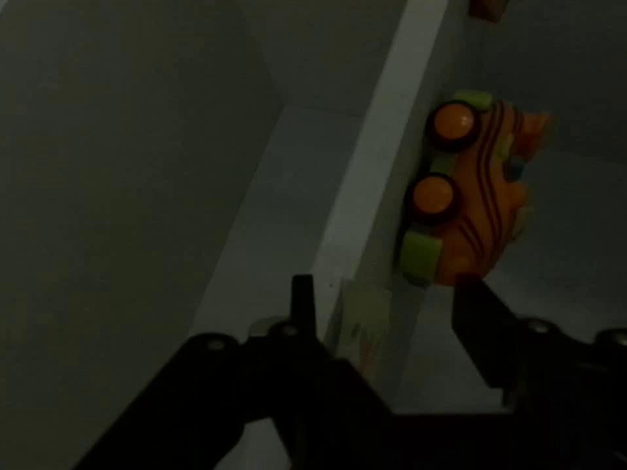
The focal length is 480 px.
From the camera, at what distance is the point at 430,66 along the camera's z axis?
0.24 metres

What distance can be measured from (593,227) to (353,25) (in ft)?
1.21

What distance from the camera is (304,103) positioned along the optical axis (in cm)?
70.5

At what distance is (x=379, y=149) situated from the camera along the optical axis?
0.718ft

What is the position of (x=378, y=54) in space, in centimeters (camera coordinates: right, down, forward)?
(7.5, -20.9, 55.8)

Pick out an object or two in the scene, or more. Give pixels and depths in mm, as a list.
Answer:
- white shelf board [370, 170]: 216 mm

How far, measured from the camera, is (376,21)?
511 mm

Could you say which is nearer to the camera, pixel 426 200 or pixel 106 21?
pixel 426 200

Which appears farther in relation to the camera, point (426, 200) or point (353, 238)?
point (426, 200)

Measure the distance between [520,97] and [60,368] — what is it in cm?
55.8

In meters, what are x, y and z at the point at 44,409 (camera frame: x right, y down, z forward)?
(-0.246, 0.160, 0.432)

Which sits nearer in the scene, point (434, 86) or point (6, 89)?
point (434, 86)

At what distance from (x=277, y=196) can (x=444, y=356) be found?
303mm

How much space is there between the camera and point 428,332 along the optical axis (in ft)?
1.80

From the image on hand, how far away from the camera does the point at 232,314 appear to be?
623mm

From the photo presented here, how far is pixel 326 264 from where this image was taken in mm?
205

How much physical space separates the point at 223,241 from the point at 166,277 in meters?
0.12

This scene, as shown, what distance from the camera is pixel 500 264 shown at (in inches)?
23.25
